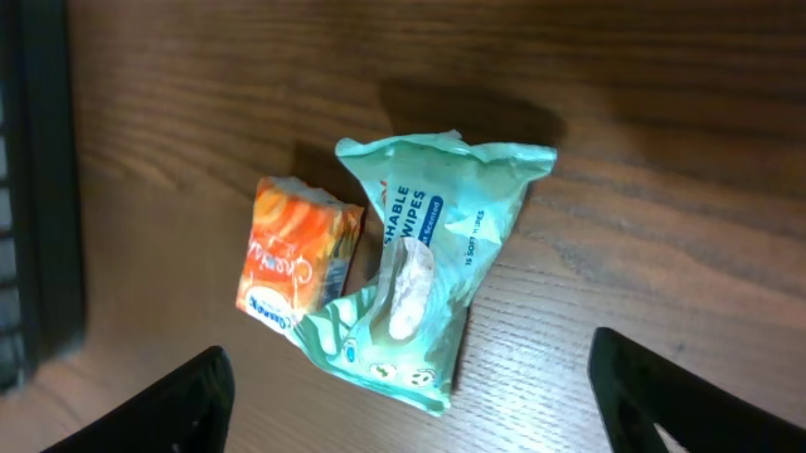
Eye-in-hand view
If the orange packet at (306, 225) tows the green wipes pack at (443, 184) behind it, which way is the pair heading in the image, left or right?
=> Left.
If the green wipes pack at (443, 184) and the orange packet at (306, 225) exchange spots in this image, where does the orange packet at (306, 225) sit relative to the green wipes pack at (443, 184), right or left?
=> Right.
